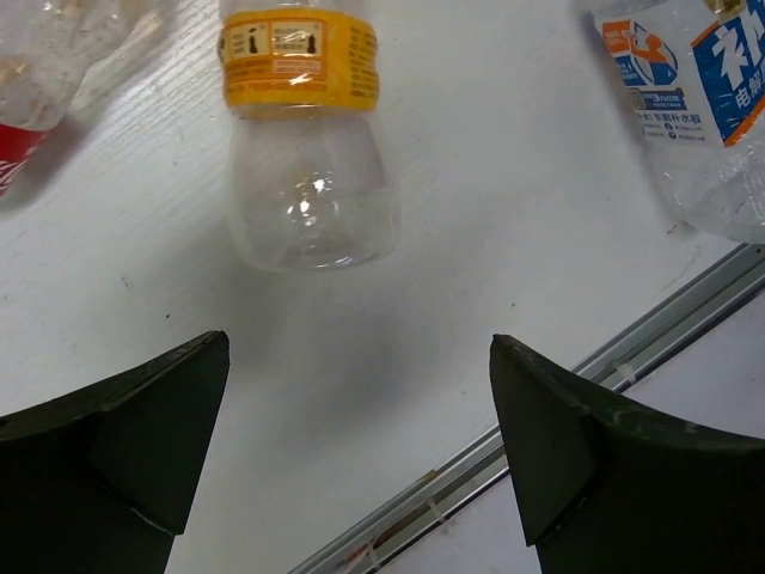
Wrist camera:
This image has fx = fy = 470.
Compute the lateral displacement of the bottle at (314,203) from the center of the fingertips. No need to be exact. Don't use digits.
twenty-three millimetres left
